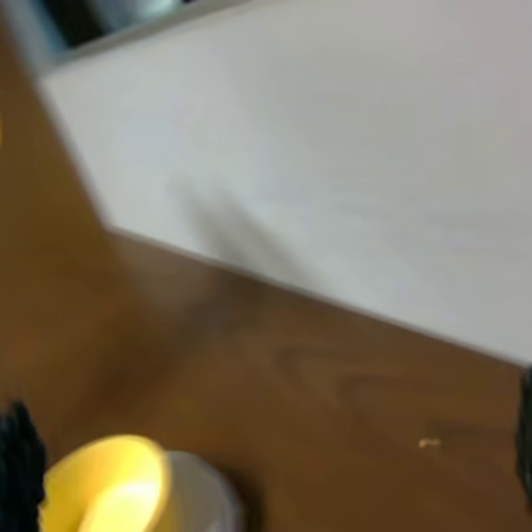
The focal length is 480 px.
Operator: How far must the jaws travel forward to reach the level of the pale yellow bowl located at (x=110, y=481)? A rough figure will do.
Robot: Around 22 cm to go.
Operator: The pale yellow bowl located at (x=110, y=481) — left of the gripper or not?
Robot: Yep.
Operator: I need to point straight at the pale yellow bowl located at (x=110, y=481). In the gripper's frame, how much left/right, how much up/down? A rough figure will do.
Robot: Move the gripper 13 cm left and 26 cm down.
